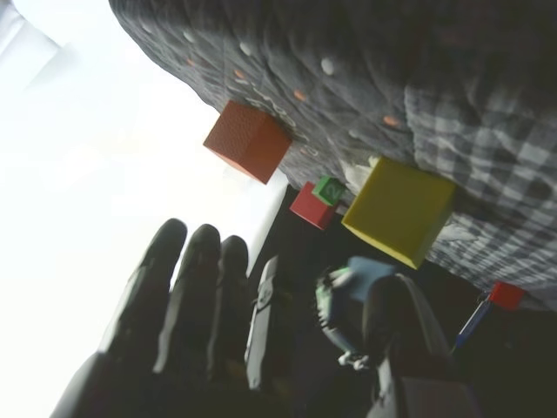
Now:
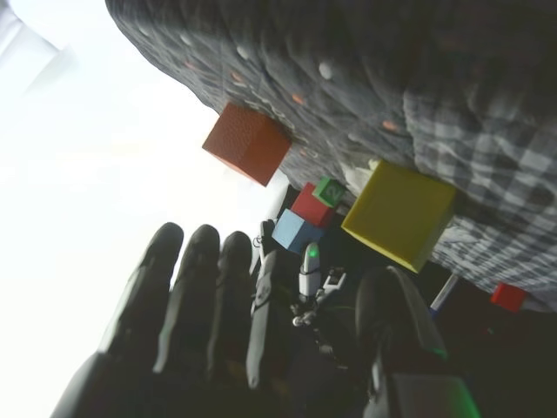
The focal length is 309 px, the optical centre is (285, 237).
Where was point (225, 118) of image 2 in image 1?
[226, 116]
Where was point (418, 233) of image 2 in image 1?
[417, 229]
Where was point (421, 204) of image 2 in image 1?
[421, 200]
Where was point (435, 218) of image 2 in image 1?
[434, 213]
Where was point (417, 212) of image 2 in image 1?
[416, 207]
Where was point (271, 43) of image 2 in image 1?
[275, 39]
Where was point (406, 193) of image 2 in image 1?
[405, 189]
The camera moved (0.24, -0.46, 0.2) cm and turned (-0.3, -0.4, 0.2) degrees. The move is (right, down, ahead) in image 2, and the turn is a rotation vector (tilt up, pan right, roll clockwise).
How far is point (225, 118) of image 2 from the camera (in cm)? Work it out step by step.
Same point in image 1: (226, 116)
Lens distortion: small
With the camera's turn undone = (226, 116) rotated by (0.3, 0.4, -0.2) degrees = (228, 114)
Disparity in y = 114 - 118 = -4 px, too small to triangulate
Depth by eye: about 31.4 cm
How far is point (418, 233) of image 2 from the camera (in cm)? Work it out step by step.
Same point in image 1: (417, 229)
Lens distortion: small
With the camera's turn undone = (417, 229) rotated by (0.3, 0.4, -0.2) degrees = (420, 227)
Disparity in y = 227 - 233 = -6 px, too small to triangulate
Depth by eye: about 21.4 cm
